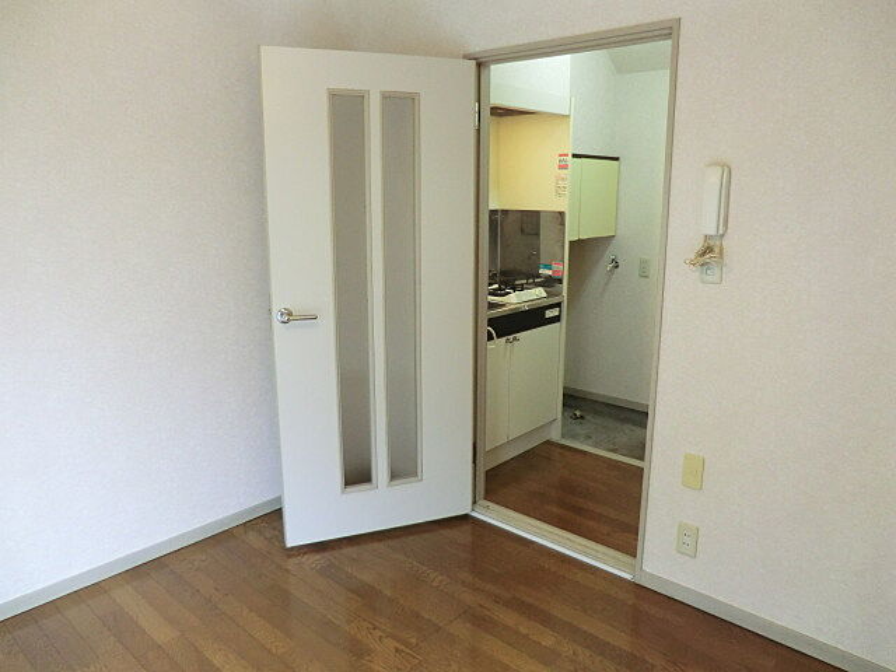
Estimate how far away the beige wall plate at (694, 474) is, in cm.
222.6
